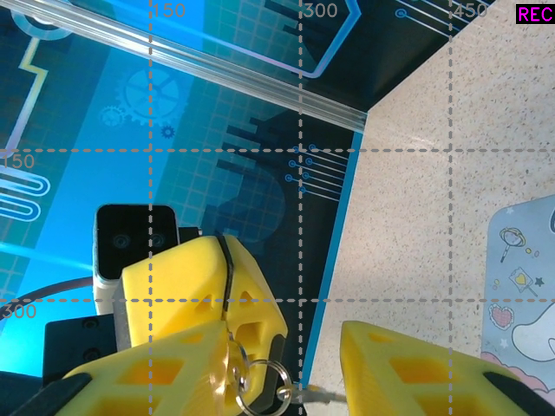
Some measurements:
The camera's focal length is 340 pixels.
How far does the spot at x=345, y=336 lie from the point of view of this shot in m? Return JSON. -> {"answer_m": 0.086}
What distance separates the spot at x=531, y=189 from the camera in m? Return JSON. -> {"answer_m": 0.318}
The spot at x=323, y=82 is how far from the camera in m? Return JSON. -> {"answer_m": 0.773}
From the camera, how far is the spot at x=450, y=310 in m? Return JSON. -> {"answer_m": 0.372}
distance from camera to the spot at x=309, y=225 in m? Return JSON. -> {"answer_m": 0.816}
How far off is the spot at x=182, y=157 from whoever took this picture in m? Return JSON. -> {"answer_m": 0.767}
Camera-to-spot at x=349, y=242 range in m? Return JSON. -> {"answer_m": 0.693}
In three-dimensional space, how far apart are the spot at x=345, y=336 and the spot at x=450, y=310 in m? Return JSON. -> {"answer_m": 0.344}
